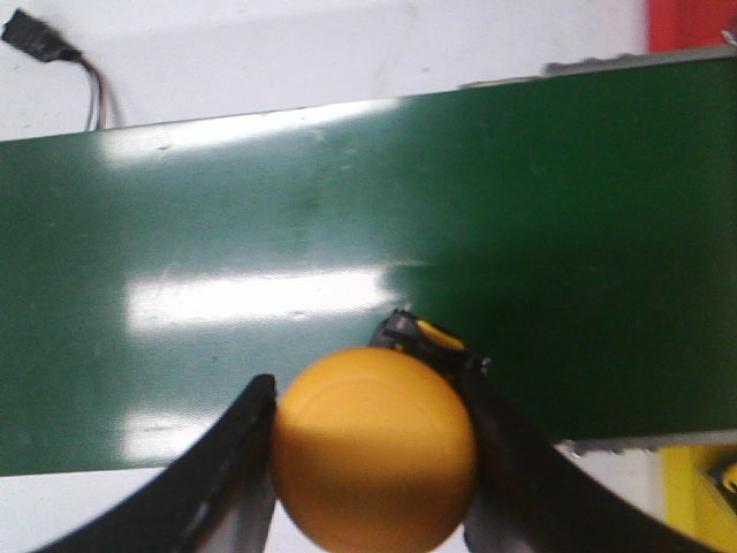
Where along the depth axis is the spot at (273,340), counting from the camera? Roughly is fine. Around 24 cm.
What's the z-distance of the spot at (39,171) from the camera? Roughly is fine. 25 cm.
Distance of the spot at (661,533) from the lens? Roughly is fine. That's 6 cm.
What depth does the camera see the spot at (415,384) at? Roughly is fine. It's 10 cm away.
In terms of depth, which comes first from the camera: the spot at (562,393) or the spot at (147,62)? The spot at (562,393) is closest.
